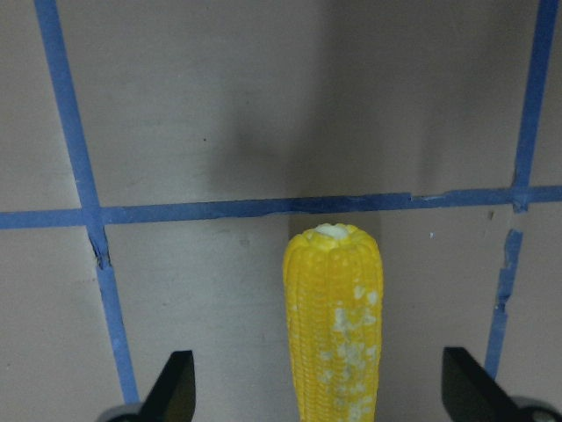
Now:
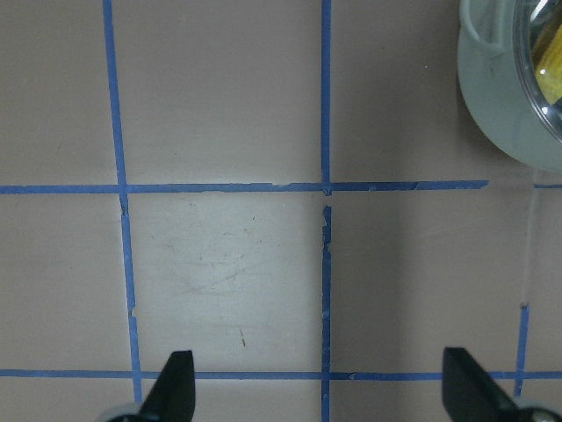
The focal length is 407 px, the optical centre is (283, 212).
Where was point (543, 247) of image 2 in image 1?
out of view
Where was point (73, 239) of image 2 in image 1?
[3, 315]
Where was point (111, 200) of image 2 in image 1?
[70, 239]
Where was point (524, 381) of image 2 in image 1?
out of view
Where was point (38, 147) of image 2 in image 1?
out of view
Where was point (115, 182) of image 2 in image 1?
[76, 205]
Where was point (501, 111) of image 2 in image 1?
out of view
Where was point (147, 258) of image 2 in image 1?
[159, 341]
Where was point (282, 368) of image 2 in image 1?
out of view
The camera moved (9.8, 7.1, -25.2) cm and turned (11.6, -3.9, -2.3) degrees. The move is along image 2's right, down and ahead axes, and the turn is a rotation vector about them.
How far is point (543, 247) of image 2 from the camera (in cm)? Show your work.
Match in image 1: out of view, so can't triangulate
Estimated depth ≈ 47.3 cm
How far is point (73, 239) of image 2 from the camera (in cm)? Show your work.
Match in image 1: (3, 315)
Lens distortion: small
Without the rotation = (3, 315) rotated by (-11.6, 3.9, 2.3) degrees = (19, 390)
Shift in y = 390 − 239 = 151 px
Pixels from centre = 390 − 212 = 178 px
Depth = (focal length × move down − pixels from centre × move ahead) / shift = (407 × 7.1 − 178 × (-25.2)) / 151 = (2889.7 − (-4485.6)) / 151 = 7375.3 / 151 = 48.8 cm
